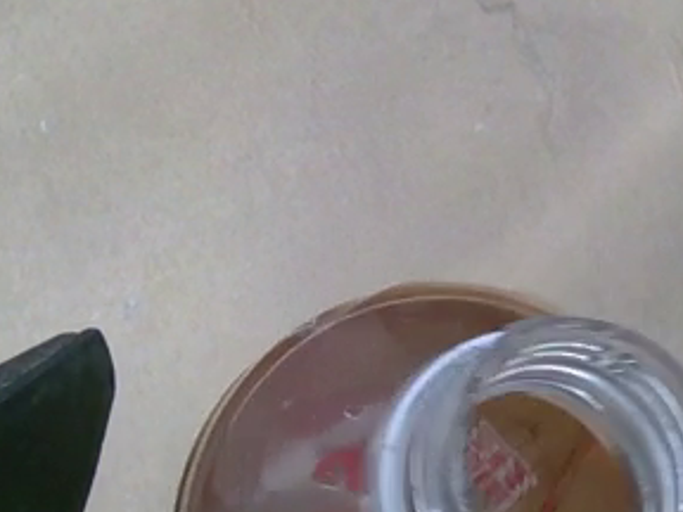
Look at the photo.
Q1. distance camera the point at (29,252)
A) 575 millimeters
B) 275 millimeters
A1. B

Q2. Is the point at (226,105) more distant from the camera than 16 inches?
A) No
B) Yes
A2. A

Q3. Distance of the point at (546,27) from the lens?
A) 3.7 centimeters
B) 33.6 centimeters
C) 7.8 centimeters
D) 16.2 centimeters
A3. B

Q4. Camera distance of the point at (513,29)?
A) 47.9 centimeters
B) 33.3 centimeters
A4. B

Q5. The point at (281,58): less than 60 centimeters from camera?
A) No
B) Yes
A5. B

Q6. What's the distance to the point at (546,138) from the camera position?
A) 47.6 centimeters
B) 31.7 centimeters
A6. B

